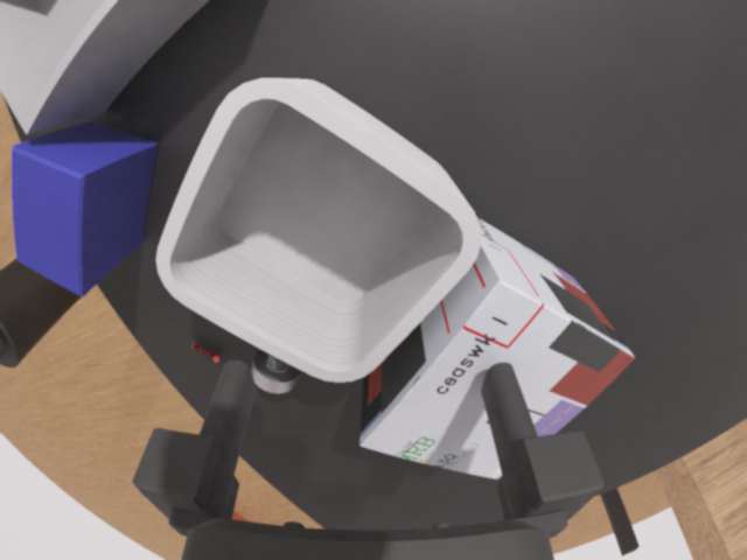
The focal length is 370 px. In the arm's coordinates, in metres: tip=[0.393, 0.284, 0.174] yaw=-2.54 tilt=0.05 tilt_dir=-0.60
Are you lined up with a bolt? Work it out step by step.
Bolt: pixel (273, 373)
Going straight down, the gripper lands at: (372, 277)
Gap right in the image ≈ -0.059 m
Gap up in the image ≈ -0.056 m
Image right, in the arm's axes = (cos(yaw), sin(yaw)) = (cos(-2.54), sin(-2.54)) = (-0.824, -0.566)
Image up, in the arm's axes = (-sin(yaw), cos(yaw)) = (0.566, -0.824)
Move = gap right · image right + gap up · image up = -0.059 · (-0.824, -0.566) + (-0.056) · (0.566, -0.824) = (0.017, 0.080) m
Target = tip + move = (0.393, 0.284) + (0.017, 0.080) = (0.410, 0.364) m
Distance to move = √(0.017² + 0.080²) = 0.082 m
Lined up (within 0.02 m)? 0.082 ≥ 0.02, so no
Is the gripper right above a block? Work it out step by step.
Block: pixel (79, 202)
Going straight down, the gripper lands at: (372, 277)
Gap right in the image ≈ -0.121 m
Gap up in the image ≈ 0.070 m
Image right, in the arm's axes = (cos(yaw), sin(yaw)) = (cos(-2.54), sin(-2.54)) = (-0.824, -0.566)
Image up, in the arm's axes = (-sin(yaw), cos(yaw)) = (0.566, -0.824)
Move = gap right · image right + gap up · image up = -0.121 · (-0.824, -0.566) + 0.070 · (0.566, -0.824) = (0.139, 0.011) m
Target = tip + move = (0.393, 0.284) + (0.139, 0.011) = (0.532, 0.295) m
Distance to move = √(0.139² + 0.011²) = 0.139 m
Lined up (within 0.02 m)? 0.139 ≥ 0.02, so no
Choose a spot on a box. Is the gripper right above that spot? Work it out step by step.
Box: pixel (479, 334)
Going straight down, the gripper lands at: (372, 277)
Gap right in the image ≈ 0.040 m
Gap up in the image ≈ 0.019 m (measured in the arm's xy plane; from this camera angle, the point appears below the landing spot)
Image right, in the arm's axes = (cos(yaw), sin(yaw)) = (cos(-2.54), sin(-2.54)) = (-0.824, -0.566)
Image up, in the arm's axes = (-sin(yaw), cos(yaw)) = (0.566, -0.824)
Move = gap right · image right + gap up · image up = 0.040 · (-0.824, -0.566) + 0.019 · (0.566, -0.824) = (-0.022, -0.038) m
Target = tip + move = (0.393, 0.284) + (-0.022, -0.038) = (0.371, 0.246) m
Distance to move = √((-0.022)² + (-0.038)²) = 0.044 m
Lined up (within 0.02 m)? 0.044 ≥ 0.02, so no
